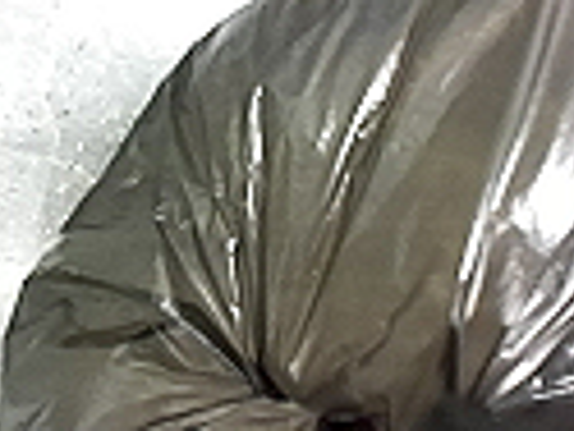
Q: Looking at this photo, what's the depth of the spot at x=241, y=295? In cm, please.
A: 13.3 centimeters.
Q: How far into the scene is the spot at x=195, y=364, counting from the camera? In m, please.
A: About 0.130 meters.
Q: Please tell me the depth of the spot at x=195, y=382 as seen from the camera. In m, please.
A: It's roughly 0.129 meters from the lens.
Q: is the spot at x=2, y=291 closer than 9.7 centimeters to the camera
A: no
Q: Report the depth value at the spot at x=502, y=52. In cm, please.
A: 12.2 centimeters, roughly.
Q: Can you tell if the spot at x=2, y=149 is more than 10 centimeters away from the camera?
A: yes
